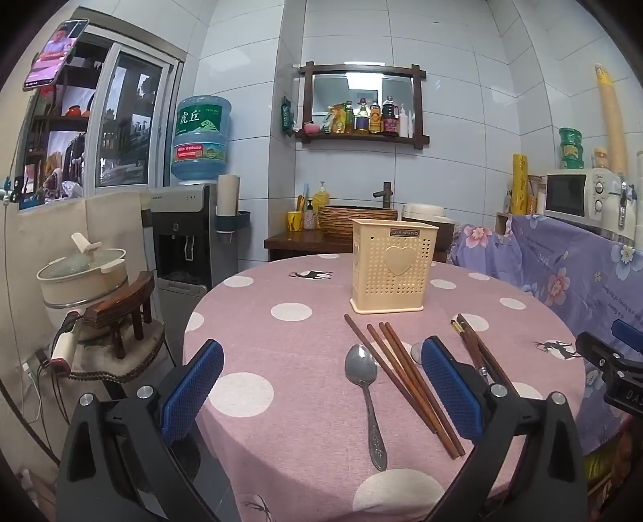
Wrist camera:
**Question:** So which is further, the surface at <183, 79> or the surface at <432, 361>? Reply in plain English.
**Answer:** The surface at <183, 79>.

**Question:** Along the viewing direction, how far away is the surface at <433, 427>? Reply in plain English.
**Answer:** Somewhere near 7.1 in.

**Question:** Find the distance between the surface at <448, 210> and the camera. Reply in plain English.
**Answer:** The camera is 51.3 in from the surface at <448, 210>.

**Question:** Guess how far the surface at <273, 199> is from the lens. Reply in plain English.
**Answer:** Around 44.9 in.

**Question:** The surface at <432, 361> is how far from the surface at <448, 210>? Reply in plain English.
**Answer:** It comes to 57.4 in.

**Question:** I need to know which of the surface at <275, 141> and the surface at <367, 194> is farther from the camera. Reply in plain English.
**Answer:** Probably the surface at <367, 194>.

